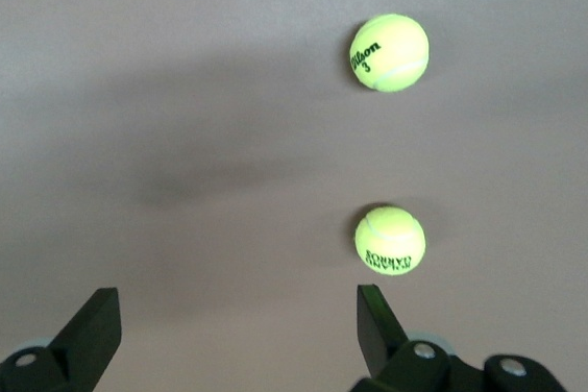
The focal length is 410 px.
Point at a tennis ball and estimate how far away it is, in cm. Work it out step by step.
Location: (391, 45)
Endpoints: (349, 53), (427, 53)
Span in pixels = 427 - 349 = 78 px
True span ~ 6.5 cm
Depth = focal length * true span / span in pixels = 410 * 6.5 / 78 = 34.2 cm
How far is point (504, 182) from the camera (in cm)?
43.0
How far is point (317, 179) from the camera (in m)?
0.431
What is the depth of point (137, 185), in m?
0.434
